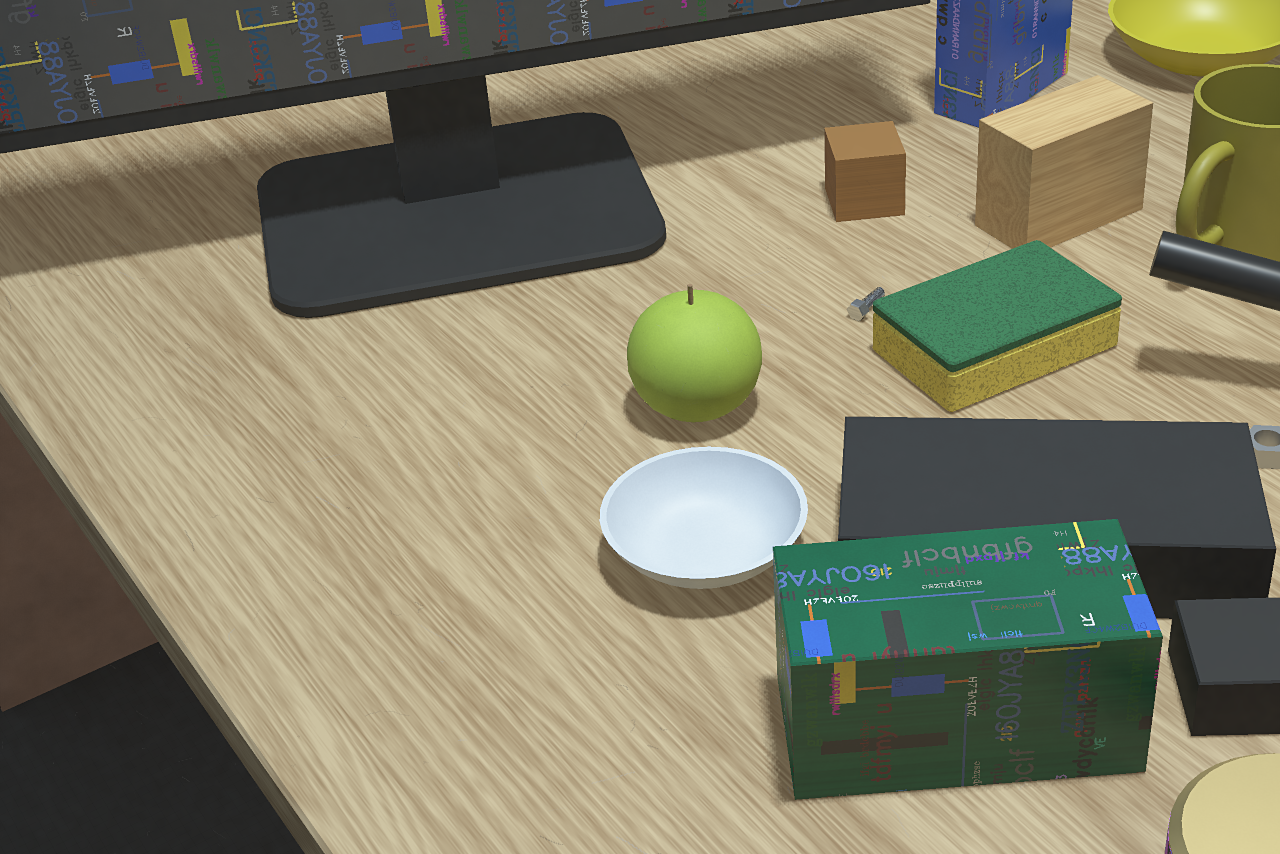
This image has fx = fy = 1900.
> What does the sponge at (995, 324) measure lengthwise?
0.112 m
> Find the true width of the block at (1062, 163).
0.097 m
> In three-dimensional space, how far apart are the sponge at (995, 324) and the box at (1070, 475)?
0.133 m
> From this vantage point, how far off is the sponge at (995, 324)?
0.911 m
> Looking at this photo, is the block at (1062, 163) or the box at (1070, 475) farther from where the picture was taken?
the block
